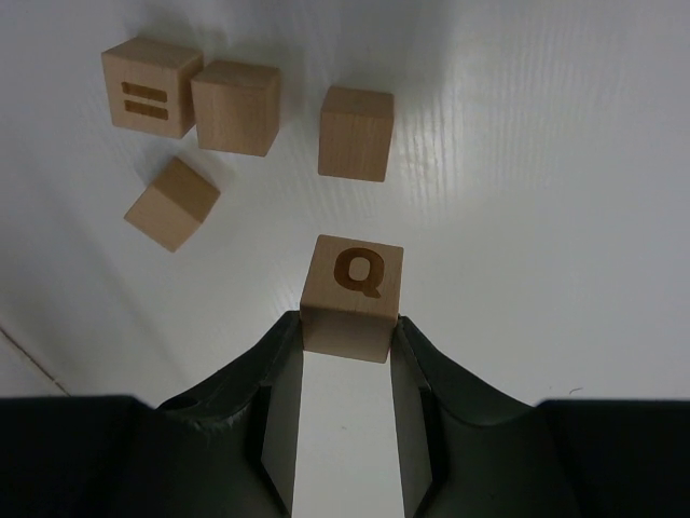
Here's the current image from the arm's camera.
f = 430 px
For my lab report, what is the width of the lettered block at column 350, row 296? Best guess: 30 millimeters.
what depth is the lettered block at column 350, row 296 at Maybe 133 millimeters.
Check whether the width of the cube at column 356, row 135 is under 10 millimeters. Yes or no? no
